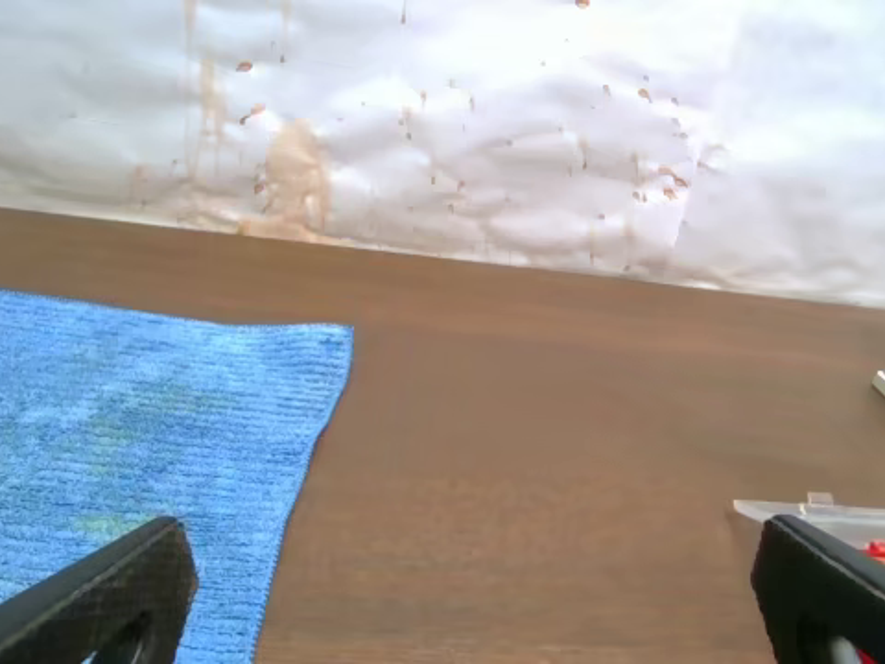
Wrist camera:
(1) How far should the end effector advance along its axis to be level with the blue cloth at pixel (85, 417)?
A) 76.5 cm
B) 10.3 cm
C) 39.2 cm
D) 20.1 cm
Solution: D) 20.1 cm
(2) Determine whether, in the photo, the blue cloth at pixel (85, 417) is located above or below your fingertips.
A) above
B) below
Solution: A) above
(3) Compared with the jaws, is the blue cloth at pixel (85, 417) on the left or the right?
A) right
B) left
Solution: B) left
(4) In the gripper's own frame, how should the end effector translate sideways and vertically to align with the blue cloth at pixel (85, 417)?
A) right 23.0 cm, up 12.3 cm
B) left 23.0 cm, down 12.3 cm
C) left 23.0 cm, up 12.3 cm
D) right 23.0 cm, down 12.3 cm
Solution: B) left 23.0 cm, down 12.3 cm
